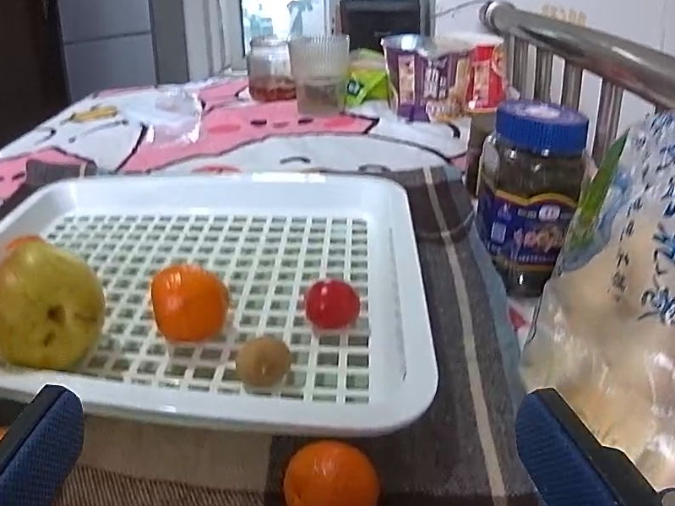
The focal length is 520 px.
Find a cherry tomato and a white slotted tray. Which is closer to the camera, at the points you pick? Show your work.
Cherry tomato: pixel (329, 303), depth ≈ 27.7 cm
White slotted tray: pixel (273, 235), depth ≈ 38.8 cm
Compare the depths: 27.7 < 38.8
Answer: cherry tomato
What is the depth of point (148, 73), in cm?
236.5
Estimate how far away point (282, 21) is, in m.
3.046
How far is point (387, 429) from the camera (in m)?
0.197
